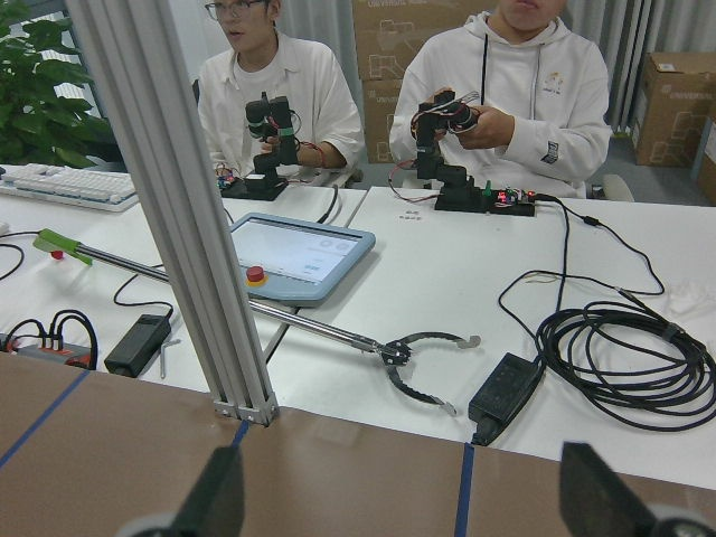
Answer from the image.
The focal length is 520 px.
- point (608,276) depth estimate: 85.2 cm
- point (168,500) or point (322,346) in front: point (168,500)
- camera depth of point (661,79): 249.4 cm
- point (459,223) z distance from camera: 102.4 cm
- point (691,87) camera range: 246.0 cm
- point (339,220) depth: 106.7 cm
